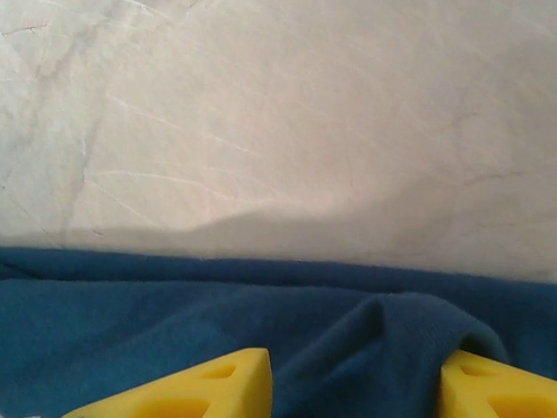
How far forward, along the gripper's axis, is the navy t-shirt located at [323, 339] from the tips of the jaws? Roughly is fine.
~1 cm

